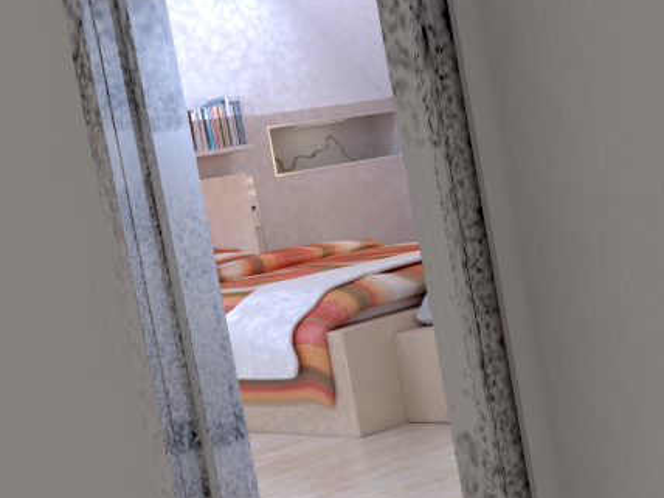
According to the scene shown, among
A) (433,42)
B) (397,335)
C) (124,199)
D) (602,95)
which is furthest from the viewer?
(397,335)

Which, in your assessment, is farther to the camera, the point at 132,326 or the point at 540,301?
the point at 132,326

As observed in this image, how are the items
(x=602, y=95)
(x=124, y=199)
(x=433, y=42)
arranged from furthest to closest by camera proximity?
1. (x=124, y=199)
2. (x=433, y=42)
3. (x=602, y=95)

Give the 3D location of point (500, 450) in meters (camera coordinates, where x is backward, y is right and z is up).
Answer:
(-2.20, 0.27, -0.33)

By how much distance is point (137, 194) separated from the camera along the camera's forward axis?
2.86 metres

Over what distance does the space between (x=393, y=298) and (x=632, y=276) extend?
2.72 m

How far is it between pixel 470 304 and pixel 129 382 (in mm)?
1330

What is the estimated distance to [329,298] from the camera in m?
4.67

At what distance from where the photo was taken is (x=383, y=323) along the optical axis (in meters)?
4.60

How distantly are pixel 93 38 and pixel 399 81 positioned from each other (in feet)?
3.09

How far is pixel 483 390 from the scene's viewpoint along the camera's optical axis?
211 centimetres

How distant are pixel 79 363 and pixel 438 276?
1583mm

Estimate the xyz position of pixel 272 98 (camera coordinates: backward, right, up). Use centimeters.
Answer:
(-816, -35, 88)

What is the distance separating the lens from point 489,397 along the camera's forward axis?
7.22ft

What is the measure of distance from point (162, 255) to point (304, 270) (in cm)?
281

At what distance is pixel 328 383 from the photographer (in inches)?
179

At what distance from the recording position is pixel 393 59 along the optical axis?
212 centimetres

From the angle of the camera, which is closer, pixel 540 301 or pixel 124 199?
pixel 540 301

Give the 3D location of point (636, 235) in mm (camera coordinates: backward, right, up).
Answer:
(-2025, 450, 20)

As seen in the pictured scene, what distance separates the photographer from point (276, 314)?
4.79 m

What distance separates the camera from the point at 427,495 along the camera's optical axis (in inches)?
139

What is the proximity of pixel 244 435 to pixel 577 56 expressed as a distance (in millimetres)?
1255

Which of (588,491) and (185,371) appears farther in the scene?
(185,371)
